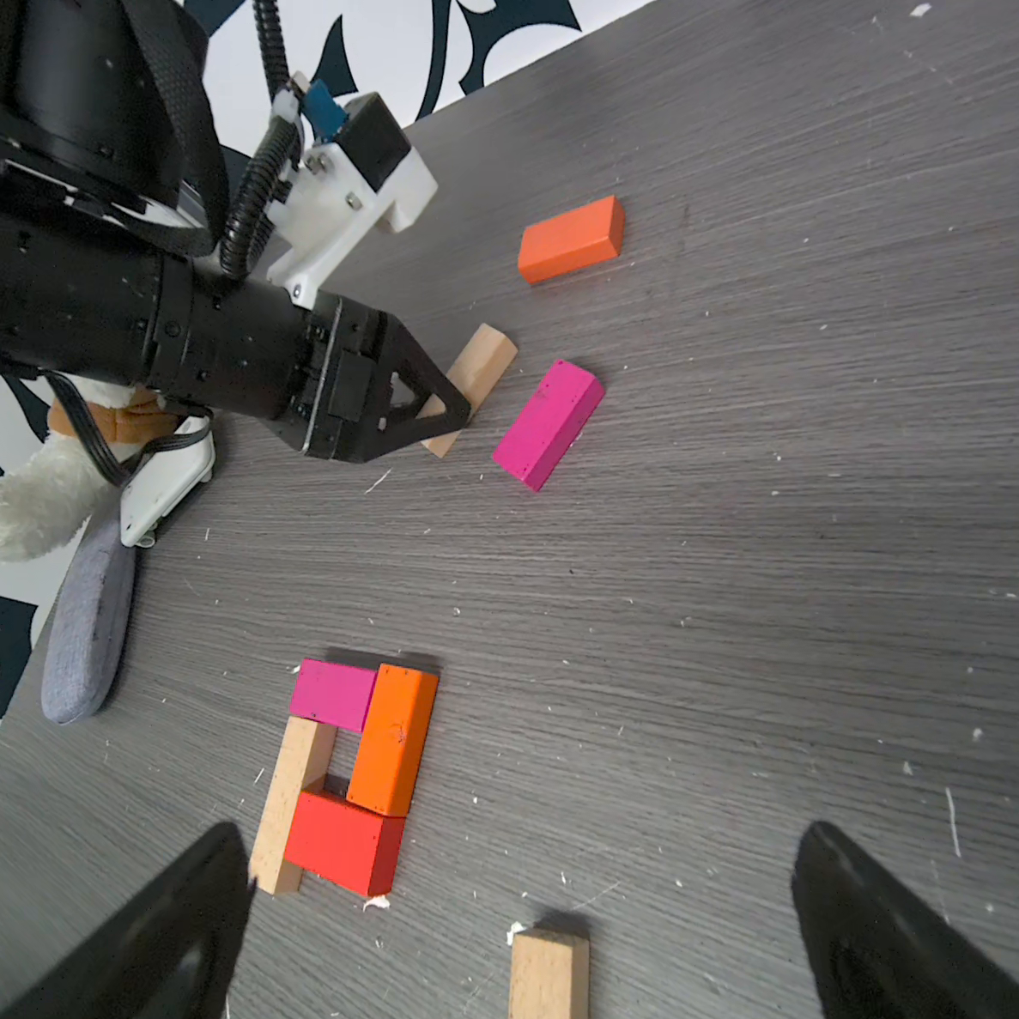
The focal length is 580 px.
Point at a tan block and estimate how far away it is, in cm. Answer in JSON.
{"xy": [489, 352], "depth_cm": 32.4}
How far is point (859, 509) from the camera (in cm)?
21.0
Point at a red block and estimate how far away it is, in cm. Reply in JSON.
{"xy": [341, 842], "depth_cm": 26.4}
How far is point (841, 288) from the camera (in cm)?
24.5
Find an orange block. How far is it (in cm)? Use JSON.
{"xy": [581, 238], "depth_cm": 32.0}
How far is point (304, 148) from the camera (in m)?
0.242
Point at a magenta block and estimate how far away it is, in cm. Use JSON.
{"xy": [564, 402], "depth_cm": 28.5}
